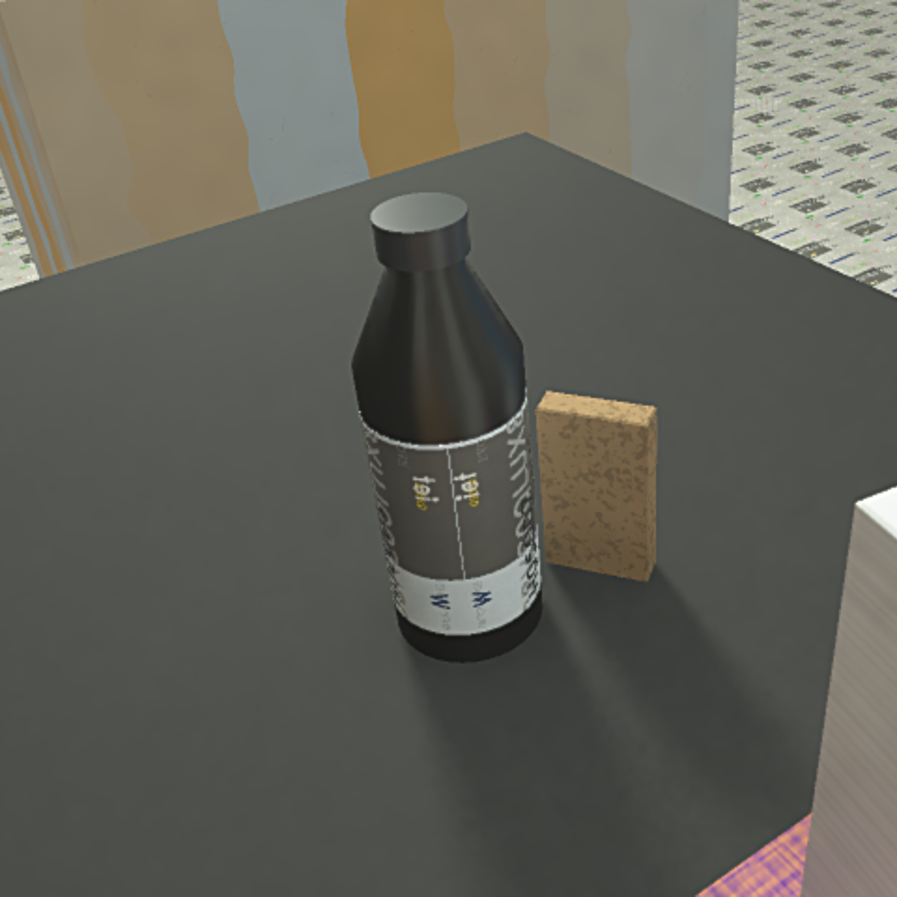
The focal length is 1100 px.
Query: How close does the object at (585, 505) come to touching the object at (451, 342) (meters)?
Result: ~0.010 m
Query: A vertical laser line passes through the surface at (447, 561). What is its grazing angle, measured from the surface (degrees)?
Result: ~0°
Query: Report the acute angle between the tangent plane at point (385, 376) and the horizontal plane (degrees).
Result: ~64°
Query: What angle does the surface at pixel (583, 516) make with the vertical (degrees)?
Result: ~0°
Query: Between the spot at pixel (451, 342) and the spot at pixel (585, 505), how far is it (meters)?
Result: ~0.113 m
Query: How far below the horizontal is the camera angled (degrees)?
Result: ~35°
